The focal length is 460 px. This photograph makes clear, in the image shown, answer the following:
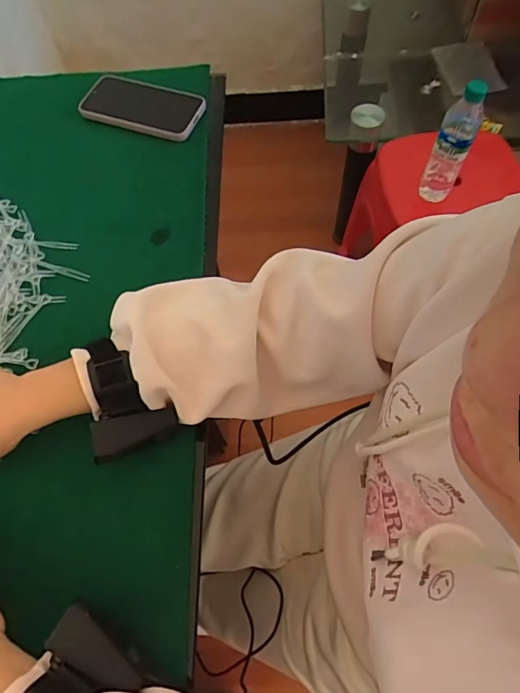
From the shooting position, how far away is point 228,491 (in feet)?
1.991

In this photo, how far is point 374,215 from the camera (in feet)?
3.501

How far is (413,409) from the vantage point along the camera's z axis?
321mm

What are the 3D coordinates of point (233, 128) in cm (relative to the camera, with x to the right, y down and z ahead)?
(-9.3, -76.0, 158.4)

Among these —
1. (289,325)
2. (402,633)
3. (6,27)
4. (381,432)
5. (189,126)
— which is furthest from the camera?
(6,27)

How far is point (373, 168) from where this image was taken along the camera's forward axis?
97.6 centimetres

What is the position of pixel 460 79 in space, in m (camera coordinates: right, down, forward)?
(0.488, -0.649, 1.108)

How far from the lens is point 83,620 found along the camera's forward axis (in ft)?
1.026

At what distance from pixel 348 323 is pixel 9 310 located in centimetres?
35.7

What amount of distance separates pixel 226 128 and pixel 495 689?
66.15 inches

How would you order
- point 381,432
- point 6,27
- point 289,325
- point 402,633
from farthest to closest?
point 6,27 → point 289,325 → point 381,432 → point 402,633

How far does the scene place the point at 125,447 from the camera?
0.370m

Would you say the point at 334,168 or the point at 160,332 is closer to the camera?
the point at 160,332

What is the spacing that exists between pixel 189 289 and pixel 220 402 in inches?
4.31

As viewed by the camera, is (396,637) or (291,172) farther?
(291,172)

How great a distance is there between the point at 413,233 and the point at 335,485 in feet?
0.953

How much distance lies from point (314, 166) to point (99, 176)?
1025 millimetres

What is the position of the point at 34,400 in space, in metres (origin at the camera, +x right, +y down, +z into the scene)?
(-0.183, 0.044, 0.370)

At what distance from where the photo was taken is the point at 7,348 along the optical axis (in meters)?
0.461

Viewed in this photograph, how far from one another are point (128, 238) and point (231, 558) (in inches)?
16.92

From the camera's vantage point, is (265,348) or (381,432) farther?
(265,348)

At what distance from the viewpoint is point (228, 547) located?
0.600 metres

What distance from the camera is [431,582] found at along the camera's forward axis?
288 millimetres
